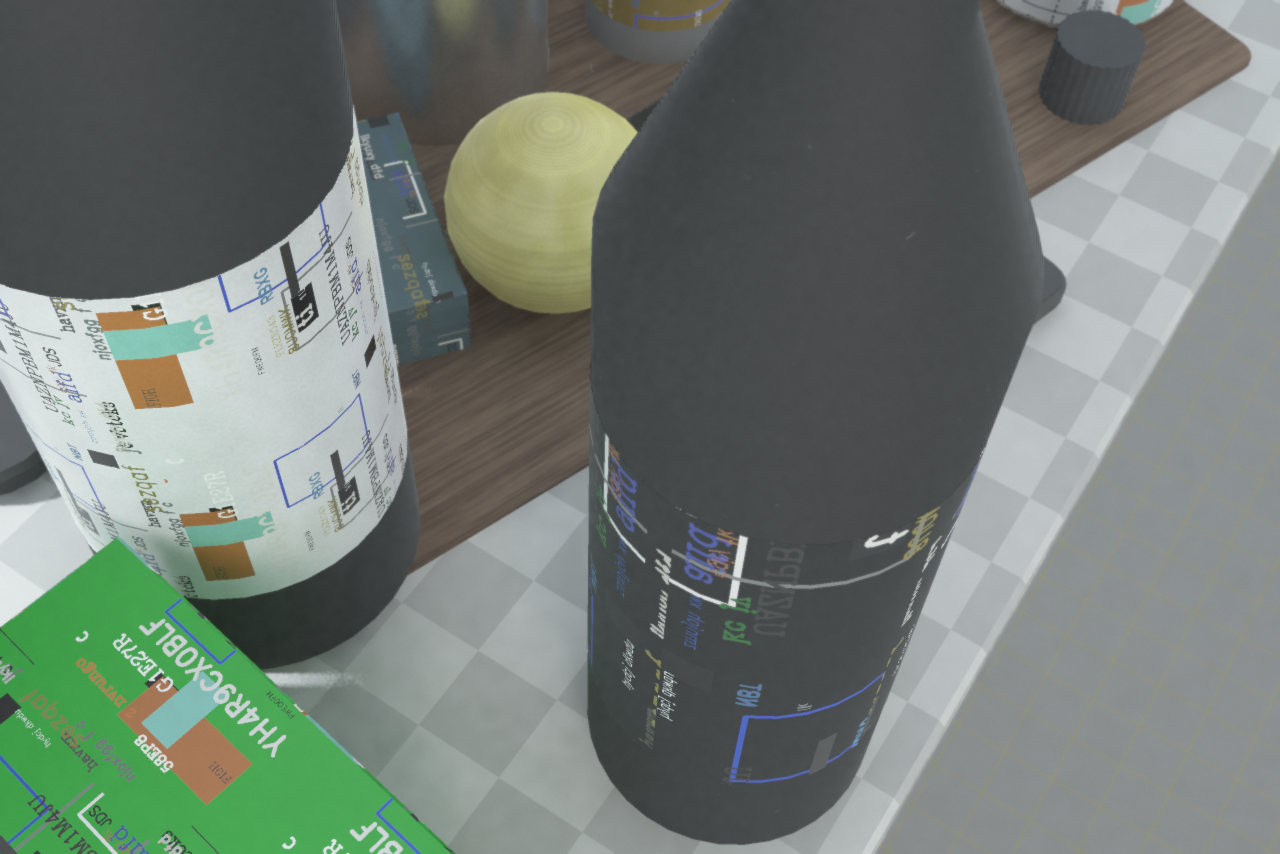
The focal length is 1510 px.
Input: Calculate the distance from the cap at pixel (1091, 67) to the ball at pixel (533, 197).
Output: 8.4 inches.
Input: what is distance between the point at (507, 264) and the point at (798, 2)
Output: 9.7 inches.
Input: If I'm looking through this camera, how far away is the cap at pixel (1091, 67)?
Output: 20.3 inches.
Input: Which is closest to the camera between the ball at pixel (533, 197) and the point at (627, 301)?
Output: The point at (627, 301).
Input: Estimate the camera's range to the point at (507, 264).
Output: 17.2 inches.
